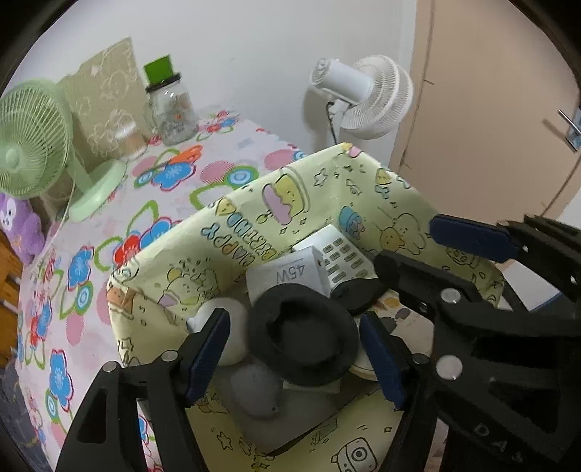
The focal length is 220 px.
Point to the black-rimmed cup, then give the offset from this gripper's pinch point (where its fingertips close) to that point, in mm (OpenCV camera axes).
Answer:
[303,338], offset (6, 7, -27)

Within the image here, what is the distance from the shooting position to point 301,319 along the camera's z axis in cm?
11.0

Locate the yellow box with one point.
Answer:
(232,232)

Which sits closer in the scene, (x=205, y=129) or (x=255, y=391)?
(x=255, y=391)

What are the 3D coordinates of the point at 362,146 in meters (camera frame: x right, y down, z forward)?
(0.334, -0.515, 0.948)

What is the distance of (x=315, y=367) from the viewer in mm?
91

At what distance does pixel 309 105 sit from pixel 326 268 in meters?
0.68

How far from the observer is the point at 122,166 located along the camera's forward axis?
13.39 inches

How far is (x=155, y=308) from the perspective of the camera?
0.13m

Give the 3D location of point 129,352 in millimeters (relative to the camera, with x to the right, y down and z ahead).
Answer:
(-81, 49, 80)

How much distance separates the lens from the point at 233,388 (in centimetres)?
14.2

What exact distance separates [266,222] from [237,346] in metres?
0.09

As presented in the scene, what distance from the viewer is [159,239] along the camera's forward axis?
11.2 centimetres

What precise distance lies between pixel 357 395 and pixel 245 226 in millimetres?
140

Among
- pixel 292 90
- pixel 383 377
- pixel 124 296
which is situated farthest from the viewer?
pixel 292 90

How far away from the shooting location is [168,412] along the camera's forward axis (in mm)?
46

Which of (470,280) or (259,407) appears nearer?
(470,280)

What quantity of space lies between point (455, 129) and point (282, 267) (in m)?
1.03

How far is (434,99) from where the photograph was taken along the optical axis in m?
0.66
